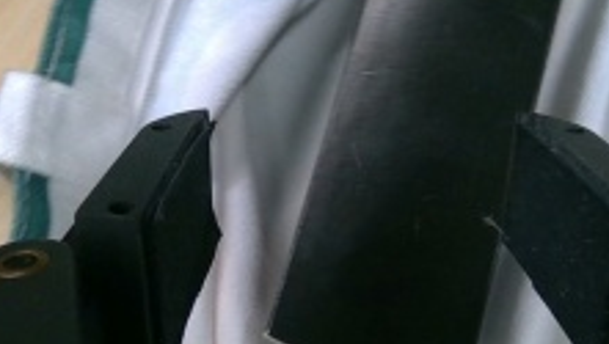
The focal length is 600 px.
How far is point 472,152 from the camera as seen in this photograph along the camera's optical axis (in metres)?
0.143

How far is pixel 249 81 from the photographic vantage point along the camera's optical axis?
8.66 inches

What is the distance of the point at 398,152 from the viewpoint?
14.7cm

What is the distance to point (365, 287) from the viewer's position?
14.4 cm

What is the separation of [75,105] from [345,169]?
7.1 centimetres

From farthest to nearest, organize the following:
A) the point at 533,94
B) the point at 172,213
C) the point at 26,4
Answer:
1. the point at 26,4
2. the point at 533,94
3. the point at 172,213

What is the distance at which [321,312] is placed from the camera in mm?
145

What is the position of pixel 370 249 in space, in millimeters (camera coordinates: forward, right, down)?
(145, 16, 19)

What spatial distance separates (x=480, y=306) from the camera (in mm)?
138

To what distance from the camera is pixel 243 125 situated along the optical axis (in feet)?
0.632

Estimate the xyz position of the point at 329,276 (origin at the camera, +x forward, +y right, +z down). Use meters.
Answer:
(0.146, 0.006, 0.025)

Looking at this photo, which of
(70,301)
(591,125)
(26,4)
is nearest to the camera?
(70,301)

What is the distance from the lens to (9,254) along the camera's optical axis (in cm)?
7.5

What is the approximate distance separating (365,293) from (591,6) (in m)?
0.124

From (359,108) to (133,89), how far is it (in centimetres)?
6.5

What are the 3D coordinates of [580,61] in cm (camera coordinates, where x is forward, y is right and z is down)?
(18.7, 8.8, -3.5)

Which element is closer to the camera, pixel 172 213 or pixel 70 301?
pixel 70 301

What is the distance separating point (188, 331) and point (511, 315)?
0.312 ft

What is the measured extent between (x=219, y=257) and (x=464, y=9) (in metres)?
0.096

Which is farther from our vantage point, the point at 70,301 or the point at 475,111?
the point at 475,111

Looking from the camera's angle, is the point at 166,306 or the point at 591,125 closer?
the point at 166,306

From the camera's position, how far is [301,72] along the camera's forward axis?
0.703 feet
